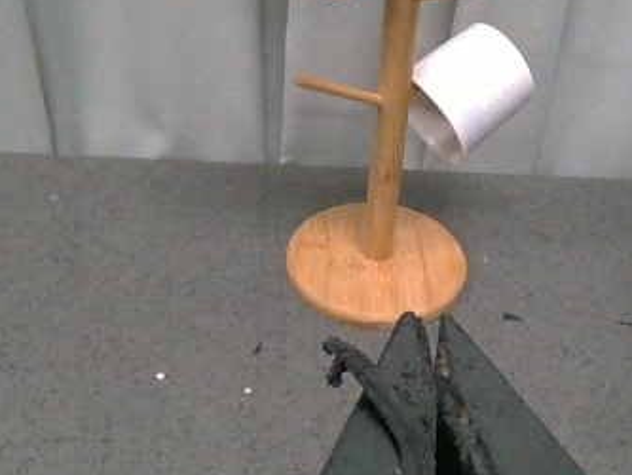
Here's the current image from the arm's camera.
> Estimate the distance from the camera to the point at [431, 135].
514 mm
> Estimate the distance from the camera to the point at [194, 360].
475 mm
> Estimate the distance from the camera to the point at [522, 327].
510 mm
